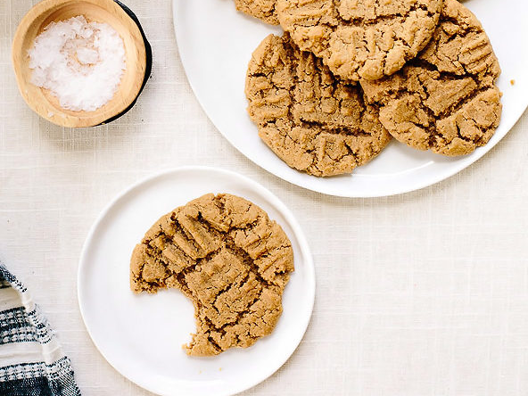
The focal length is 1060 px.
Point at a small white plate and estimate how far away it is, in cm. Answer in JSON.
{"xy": [170, 312], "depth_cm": 59.7}
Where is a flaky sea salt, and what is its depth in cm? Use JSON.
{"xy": [78, 62], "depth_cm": 57.4}
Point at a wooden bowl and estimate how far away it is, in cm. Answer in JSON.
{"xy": [94, 13], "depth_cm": 57.4}
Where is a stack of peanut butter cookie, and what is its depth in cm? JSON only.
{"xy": [366, 8], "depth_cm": 55.2}
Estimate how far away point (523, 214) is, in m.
0.59
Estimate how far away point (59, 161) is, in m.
0.60
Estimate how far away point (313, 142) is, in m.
0.58
